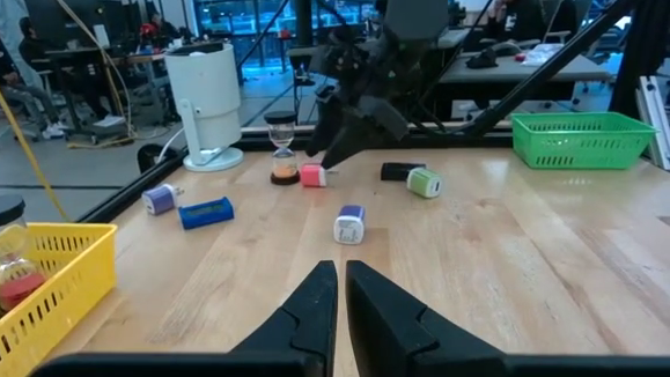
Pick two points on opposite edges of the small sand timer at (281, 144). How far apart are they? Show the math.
Actual span ≈ 10.2 cm
Endpoints: (279, 111), (284, 184)
Apparent span = √((284 - 279)² + (184 - 111)²) = 73 px
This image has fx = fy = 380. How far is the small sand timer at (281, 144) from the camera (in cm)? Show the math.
Depth = focal length × actual span / apparent span = 380 × 10.2 / 73 = 53.1 cm
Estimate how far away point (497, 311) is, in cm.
28.8
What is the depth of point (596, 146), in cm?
50.1
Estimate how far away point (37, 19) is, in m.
3.444
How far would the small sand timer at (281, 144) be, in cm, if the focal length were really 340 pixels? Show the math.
Depth = focal length × actual span / apparent span = 340 × 10.2 / 73 = 47.5 cm
